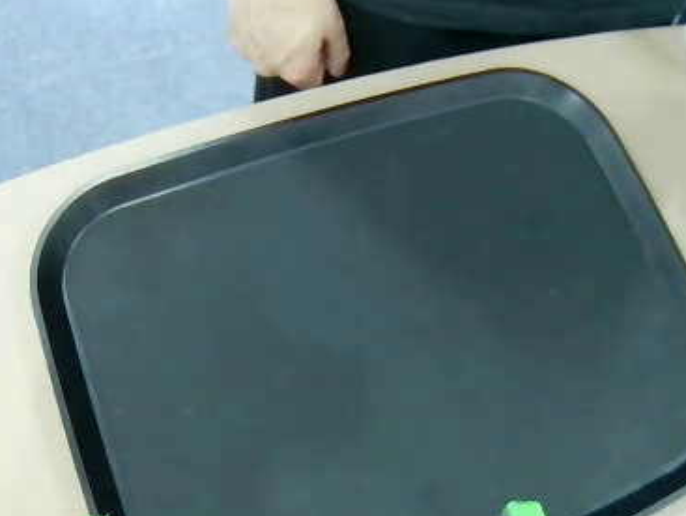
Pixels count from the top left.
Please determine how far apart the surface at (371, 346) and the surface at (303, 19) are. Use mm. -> 234mm
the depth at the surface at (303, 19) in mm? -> 439mm
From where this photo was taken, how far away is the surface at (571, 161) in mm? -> 393mm
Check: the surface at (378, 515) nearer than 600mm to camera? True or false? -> True
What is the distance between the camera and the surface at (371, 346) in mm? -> 334mm
